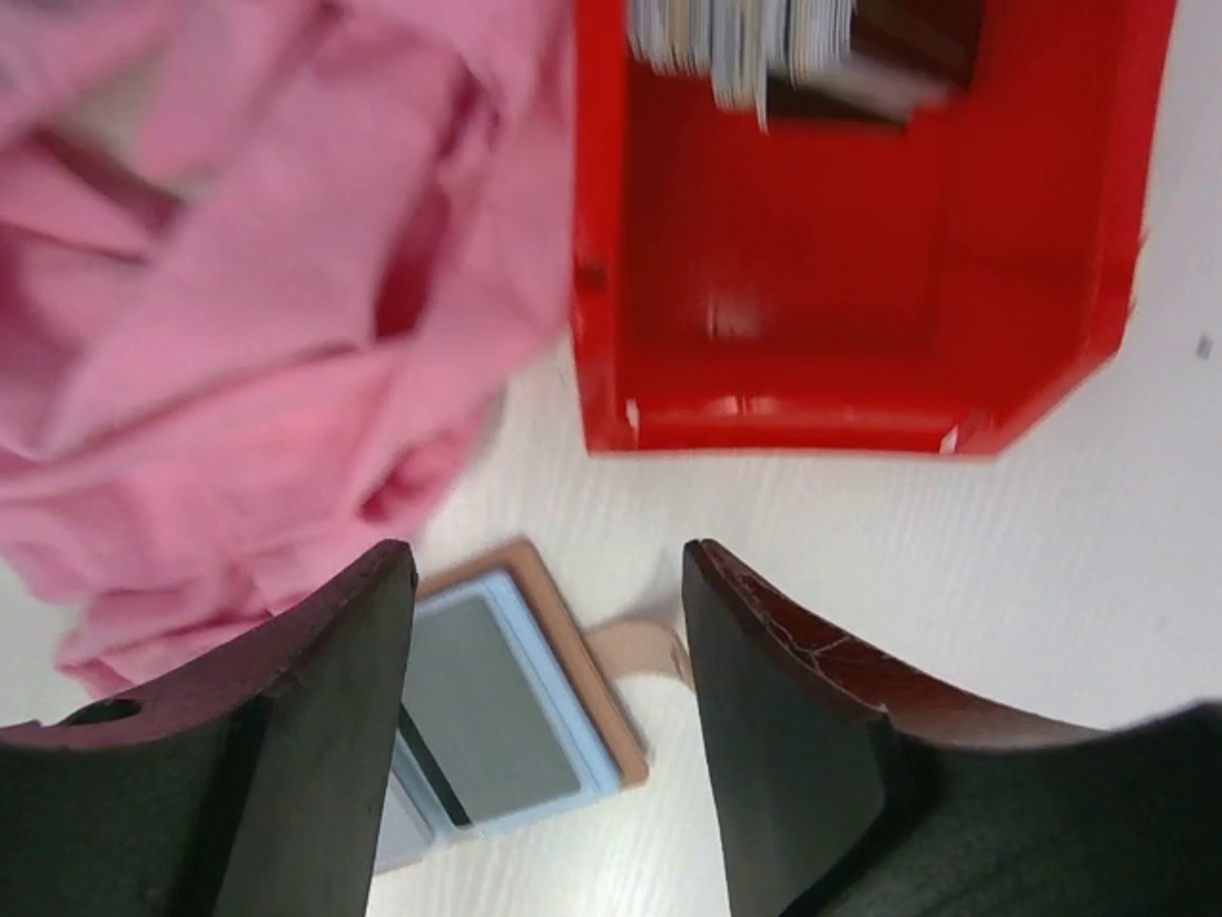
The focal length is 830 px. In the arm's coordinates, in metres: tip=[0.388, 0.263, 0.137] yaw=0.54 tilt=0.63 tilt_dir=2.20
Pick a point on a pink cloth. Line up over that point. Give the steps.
Pink cloth: pixel (104, 377)
Where the gripper would land: (574, 412)
Offset right in the image: about -0.115 m
Offset up in the image: about 0.022 m
Image right, in the arm's axes = (cos(yaw), sin(yaw)) = (cos(0.54), sin(0.54)) = (0.858, 0.514)
Image up, in the arm's axes = (-sin(yaw), cos(yaw)) = (-0.514, 0.858)
Move = offset right * image right + offset up * image up = -0.115 * (0.858, 0.514) + 0.022 * (-0.514, 0.858) = (-0.110, -0.040) m
New position = tip + move = (0.388, 0.263) + (-0.110, -0.040) = (0.278, 0.223) m
Distance to move = sqrt((-0.110)^2 + (-0.040)^2) = 0.117 m
Lined up already (within 0.02 m)? 0.117 >= 0.02, so no
